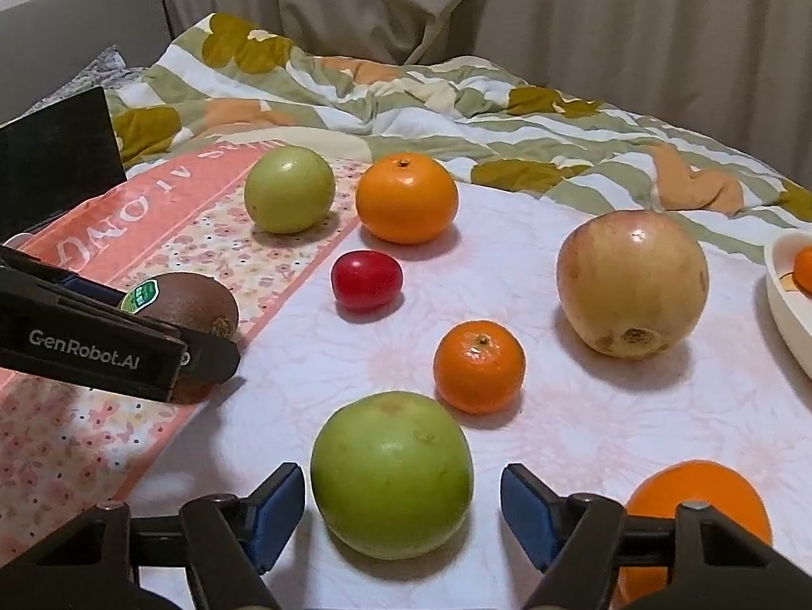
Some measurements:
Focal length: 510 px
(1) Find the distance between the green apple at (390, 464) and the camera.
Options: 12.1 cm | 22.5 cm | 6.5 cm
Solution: 12.1 cm
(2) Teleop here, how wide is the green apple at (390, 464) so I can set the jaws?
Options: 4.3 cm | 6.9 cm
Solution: 4.3 cm
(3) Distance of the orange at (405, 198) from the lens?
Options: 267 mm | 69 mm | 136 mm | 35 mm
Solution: 267 mm
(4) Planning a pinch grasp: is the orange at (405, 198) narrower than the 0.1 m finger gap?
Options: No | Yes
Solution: Yes
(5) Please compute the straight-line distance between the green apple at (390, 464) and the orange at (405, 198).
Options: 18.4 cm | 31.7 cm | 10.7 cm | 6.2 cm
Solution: 18.4 cm
